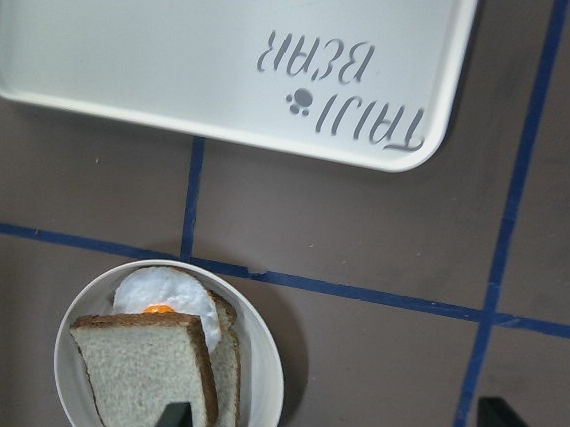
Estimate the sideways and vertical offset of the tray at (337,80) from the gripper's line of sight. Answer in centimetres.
Right by 1.7 cm, up by 15.6 cm
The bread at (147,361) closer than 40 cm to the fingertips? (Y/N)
Y
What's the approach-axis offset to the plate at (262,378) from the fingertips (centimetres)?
22.5 cm
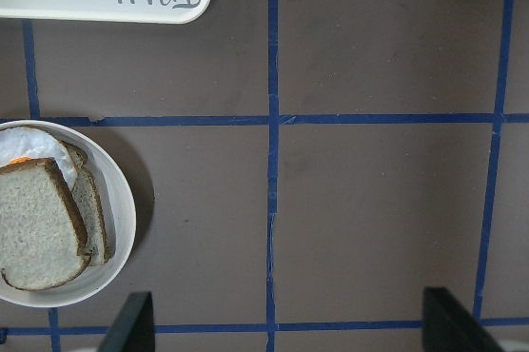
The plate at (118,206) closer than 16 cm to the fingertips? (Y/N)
N
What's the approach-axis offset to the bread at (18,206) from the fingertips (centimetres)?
26.2 cm
